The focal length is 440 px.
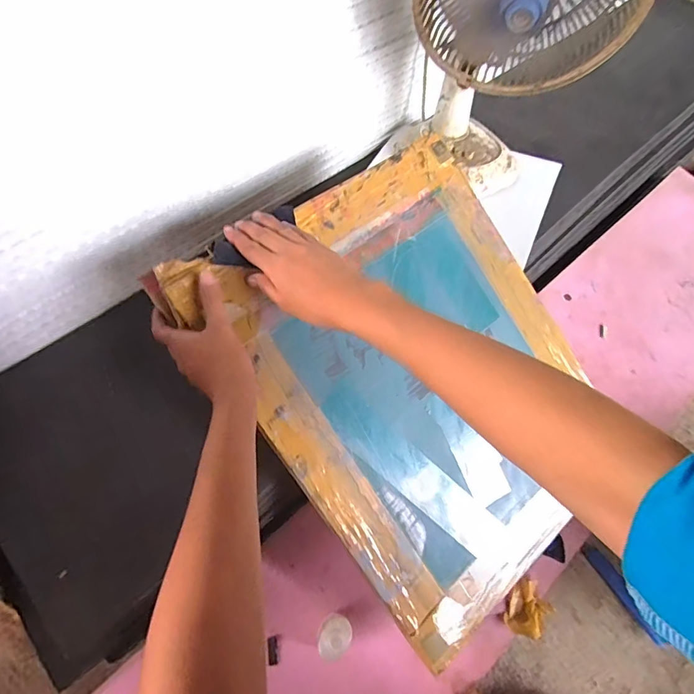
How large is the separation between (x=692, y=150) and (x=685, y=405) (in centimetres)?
68.6

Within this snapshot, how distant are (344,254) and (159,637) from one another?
345mm

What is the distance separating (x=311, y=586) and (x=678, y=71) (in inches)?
43.74

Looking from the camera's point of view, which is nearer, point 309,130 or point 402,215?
point 402,215

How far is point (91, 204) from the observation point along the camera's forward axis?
441 mm

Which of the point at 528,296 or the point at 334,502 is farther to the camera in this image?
the point at 528,296

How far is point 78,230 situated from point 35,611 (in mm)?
352

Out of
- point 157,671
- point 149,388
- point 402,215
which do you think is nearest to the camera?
point 157,671

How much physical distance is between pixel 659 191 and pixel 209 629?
105.0 centimetres

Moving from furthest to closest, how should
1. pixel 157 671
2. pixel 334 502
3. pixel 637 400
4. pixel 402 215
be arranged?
1. pixel 637 400
2. pixel 402 215
3. pixel 334 502
4. pixel 157 671

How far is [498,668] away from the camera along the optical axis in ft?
1.741

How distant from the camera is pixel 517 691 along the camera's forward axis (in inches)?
20.30

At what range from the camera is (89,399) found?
1.683ft

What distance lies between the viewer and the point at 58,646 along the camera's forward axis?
0.365 meters

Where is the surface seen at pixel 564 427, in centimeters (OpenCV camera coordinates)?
(11.3, 4.2, 22.8)

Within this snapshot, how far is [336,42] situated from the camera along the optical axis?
0.522 metres

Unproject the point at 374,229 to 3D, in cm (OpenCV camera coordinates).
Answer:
(2.9, -12.5, 46.8)

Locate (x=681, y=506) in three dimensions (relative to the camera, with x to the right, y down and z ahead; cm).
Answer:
(14.5, 6.9, 19.0)

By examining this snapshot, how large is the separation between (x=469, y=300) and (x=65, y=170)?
427 mm

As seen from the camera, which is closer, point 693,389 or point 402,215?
point 402,215

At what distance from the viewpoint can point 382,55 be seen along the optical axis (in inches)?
22.87

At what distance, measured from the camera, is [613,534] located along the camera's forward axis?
220 mm

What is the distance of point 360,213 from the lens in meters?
0.466
